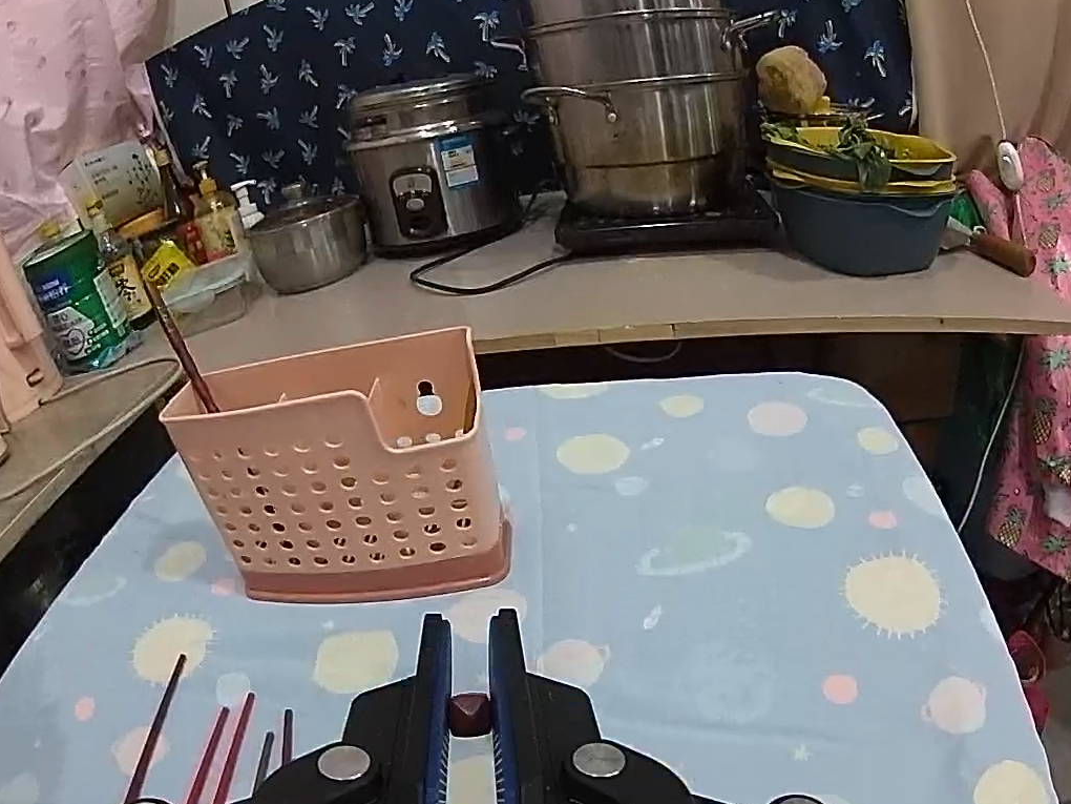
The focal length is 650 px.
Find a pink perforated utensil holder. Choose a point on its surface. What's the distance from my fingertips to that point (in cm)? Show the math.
Where the fingertips would meet: at (478, 654), depth ~ 12.9 cm
Pink perforated utensil holder: at (342, 473), depth ~ 35.6 cm
Ahead = object depth - fingertip depth = 35.6 - 12.9 = 22.7 cm
Right of the fingertips ~ -7.3 cm
Down from the fingertips ~ -3.7 cm
Straight-line distance = sqrt(ahead**2 + right**2 + down**2) = sqrt(22.7**2 + (-7.3)**2 + (-3.7)**2) = 24.1 cm
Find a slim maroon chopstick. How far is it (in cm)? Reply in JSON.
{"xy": [244, 720], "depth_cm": 33.9}
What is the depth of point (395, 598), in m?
0.402
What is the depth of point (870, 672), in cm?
28.2
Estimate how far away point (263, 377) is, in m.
0.396
